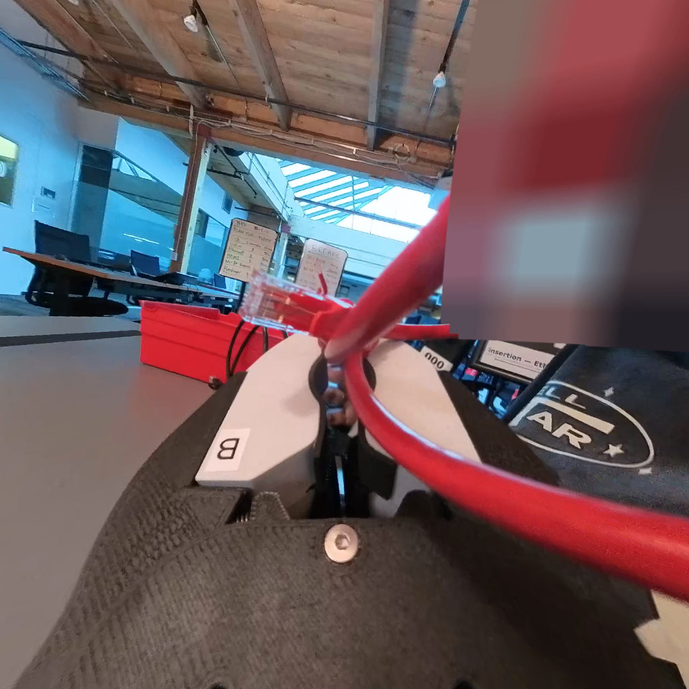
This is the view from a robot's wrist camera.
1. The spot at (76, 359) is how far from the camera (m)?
about 0.437 m
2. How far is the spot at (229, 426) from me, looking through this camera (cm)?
about 7.6 cm
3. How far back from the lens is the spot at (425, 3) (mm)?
about 2335 mm
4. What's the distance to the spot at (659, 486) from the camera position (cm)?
about 15.4 cm
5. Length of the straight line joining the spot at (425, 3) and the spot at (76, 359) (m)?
about 3.525 m
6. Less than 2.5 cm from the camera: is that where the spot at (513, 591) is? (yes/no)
no
